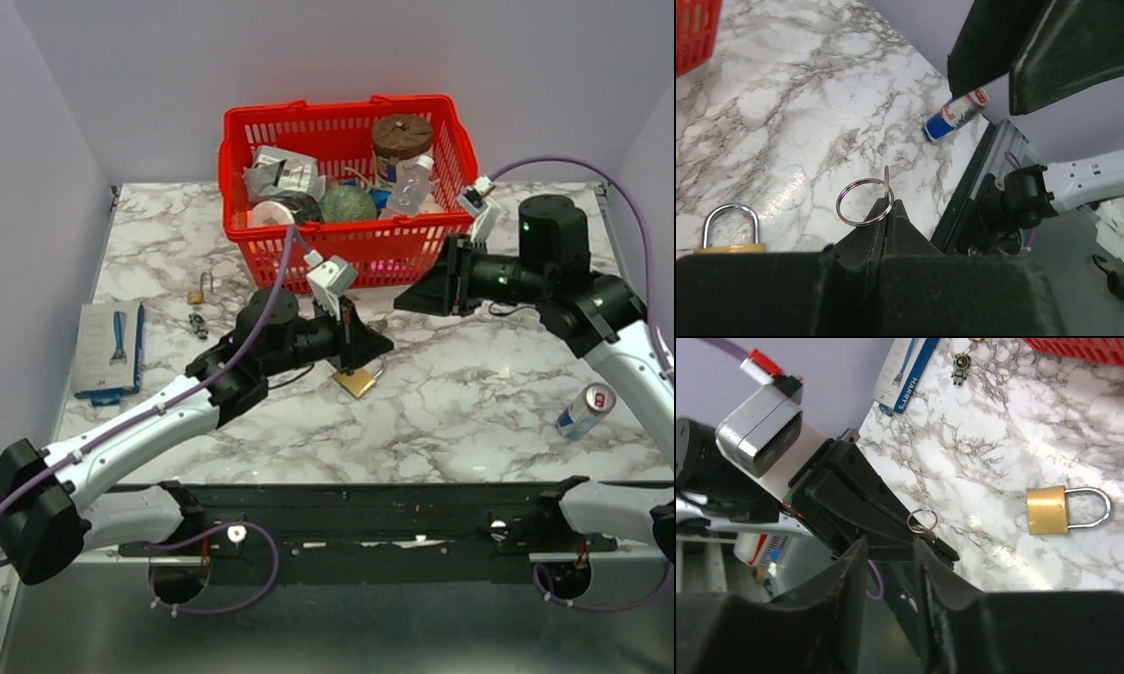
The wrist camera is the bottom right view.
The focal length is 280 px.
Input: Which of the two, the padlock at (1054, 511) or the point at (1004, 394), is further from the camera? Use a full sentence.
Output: Of the padlock at (1054, 511) and the point at (1004, 394), the one farther from the camera is the point at (1004, 394).
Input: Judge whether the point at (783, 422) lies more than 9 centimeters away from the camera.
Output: Yes.
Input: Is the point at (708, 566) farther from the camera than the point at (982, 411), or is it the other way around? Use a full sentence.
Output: Of the point at (708, 566) and the point at (982, 411), the more distant from the viewpoint is the point at (708, 566).
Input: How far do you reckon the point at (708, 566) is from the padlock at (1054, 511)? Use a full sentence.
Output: Measured in 3D, the distance from the point at (708, 566) to the padlock at (1054, 511) is 286.6 centimeters.
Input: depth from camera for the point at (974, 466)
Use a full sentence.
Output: The range from the camera to the point at (974, 466) is 49.2 centimeters.
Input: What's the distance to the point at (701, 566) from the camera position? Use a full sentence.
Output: The camera sees the point at (701, 566) at a depth of 251.7 centimeters.
